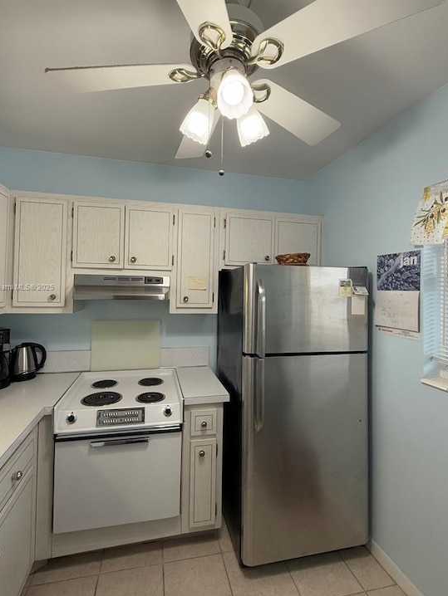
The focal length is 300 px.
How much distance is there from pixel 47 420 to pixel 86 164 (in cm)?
179

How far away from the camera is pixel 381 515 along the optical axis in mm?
1837

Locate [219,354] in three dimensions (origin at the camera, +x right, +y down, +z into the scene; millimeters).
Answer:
(-45, 439, 2376)

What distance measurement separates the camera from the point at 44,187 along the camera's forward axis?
2121mm

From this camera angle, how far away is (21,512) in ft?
4.58

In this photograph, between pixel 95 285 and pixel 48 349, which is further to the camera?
pixel 48 349

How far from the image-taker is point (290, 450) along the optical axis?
5.68 ft

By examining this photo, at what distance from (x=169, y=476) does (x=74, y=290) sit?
1.26 meters

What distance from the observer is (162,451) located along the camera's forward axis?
68.1 inches

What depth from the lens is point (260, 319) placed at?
1660 millimetres

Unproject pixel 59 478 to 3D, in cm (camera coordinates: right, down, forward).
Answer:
(-89, 97, 160)

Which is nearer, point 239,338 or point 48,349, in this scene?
point 239,338

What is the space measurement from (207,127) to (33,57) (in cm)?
96

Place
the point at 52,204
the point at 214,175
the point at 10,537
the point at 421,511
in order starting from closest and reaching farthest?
the point at 10,537, the point at 421,511, the point at 52,204, the point at 214,175

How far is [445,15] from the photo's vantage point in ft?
3.53

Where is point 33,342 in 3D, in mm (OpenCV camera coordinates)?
(-1406, 323, 2139)

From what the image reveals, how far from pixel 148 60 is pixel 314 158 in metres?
1.42

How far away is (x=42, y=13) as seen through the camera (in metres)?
1.03

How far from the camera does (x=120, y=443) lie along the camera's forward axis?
166 cm

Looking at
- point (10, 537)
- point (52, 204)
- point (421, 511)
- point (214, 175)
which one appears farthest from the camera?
point (214, 175)

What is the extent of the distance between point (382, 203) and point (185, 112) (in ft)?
4.21

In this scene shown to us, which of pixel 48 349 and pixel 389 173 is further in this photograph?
pixel 48 349

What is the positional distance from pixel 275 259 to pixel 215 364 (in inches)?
39.0
